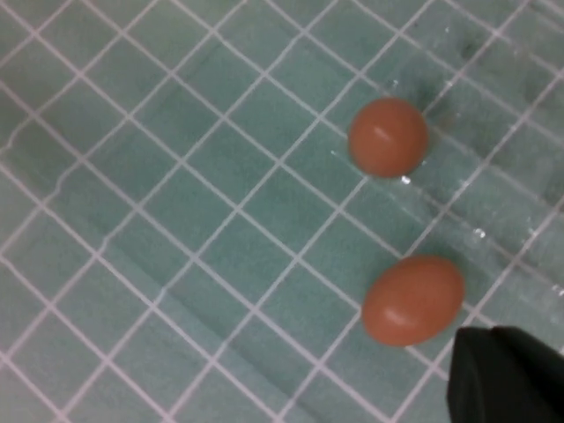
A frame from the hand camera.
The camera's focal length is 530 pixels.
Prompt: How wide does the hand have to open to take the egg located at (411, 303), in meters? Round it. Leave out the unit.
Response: 0.04

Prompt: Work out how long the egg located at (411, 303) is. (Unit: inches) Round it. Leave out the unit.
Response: 2

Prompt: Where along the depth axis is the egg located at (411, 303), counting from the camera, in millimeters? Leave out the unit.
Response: 270

